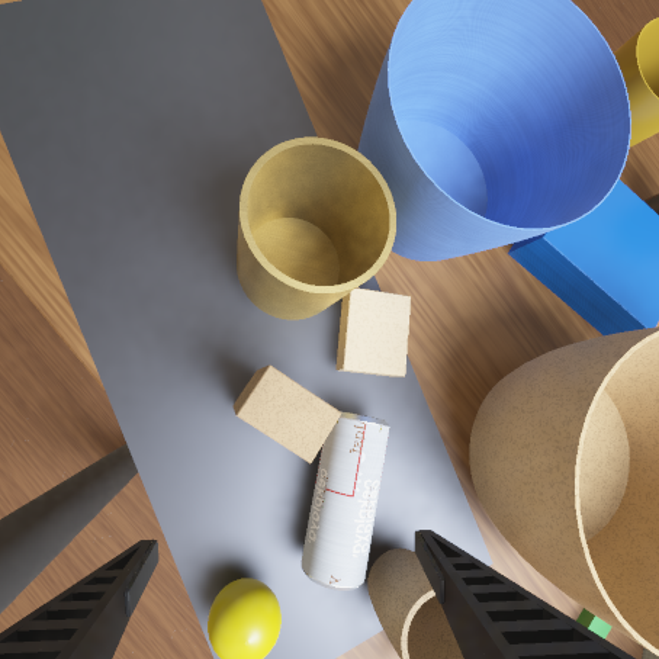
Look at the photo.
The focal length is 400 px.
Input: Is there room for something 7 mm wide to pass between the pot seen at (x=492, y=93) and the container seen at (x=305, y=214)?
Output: Yes.
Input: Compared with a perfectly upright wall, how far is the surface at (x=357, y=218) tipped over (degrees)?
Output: 1°.
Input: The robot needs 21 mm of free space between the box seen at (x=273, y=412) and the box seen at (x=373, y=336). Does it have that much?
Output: Yes.
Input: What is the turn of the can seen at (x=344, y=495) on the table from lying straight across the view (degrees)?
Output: 79°.
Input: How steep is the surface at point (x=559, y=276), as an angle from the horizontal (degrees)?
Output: 90°.
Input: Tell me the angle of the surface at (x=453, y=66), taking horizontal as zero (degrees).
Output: 81°.
